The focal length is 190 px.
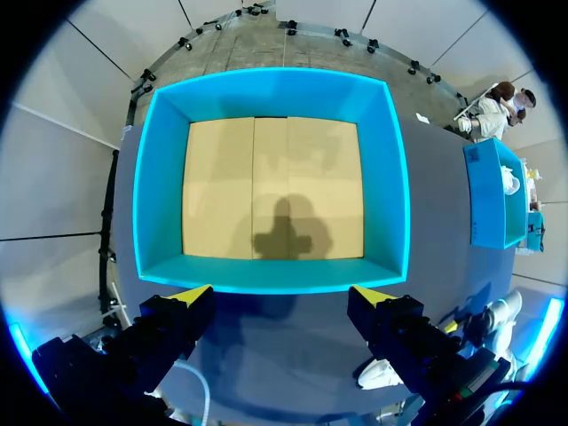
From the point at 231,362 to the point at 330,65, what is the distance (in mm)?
1865

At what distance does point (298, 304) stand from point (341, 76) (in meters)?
0.405

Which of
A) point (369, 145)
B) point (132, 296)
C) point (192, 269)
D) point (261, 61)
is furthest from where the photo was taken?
point (261, 61)

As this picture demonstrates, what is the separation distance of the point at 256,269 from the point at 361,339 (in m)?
0.312

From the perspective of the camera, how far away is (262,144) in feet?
1.116

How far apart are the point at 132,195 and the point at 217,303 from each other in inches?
12.64

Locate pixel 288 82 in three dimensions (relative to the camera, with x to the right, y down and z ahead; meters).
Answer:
(0.010, -0.206, 0.236)

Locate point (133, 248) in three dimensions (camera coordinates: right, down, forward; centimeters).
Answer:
(-35.5, 7.4, 34.0)

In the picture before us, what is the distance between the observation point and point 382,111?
229mm

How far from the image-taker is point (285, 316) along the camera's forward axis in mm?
342

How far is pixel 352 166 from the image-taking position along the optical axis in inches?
13.48

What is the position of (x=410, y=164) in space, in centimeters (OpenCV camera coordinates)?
(29.3, -12.0, 34.6)

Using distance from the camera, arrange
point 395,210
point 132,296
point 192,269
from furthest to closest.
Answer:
point 132,296
point 192,269
point 395,210

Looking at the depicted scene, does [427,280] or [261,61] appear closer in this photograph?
[427,280]

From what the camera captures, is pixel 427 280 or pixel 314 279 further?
pixel 427 280

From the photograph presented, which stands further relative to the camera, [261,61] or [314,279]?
[261,61]

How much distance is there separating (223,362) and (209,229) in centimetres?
33.2

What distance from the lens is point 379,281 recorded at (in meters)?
0.204

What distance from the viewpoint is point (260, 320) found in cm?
34.2

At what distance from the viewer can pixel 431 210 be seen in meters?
0.346

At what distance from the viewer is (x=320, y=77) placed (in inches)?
8.56

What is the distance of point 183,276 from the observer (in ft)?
0.720

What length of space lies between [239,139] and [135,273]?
15.74 inches
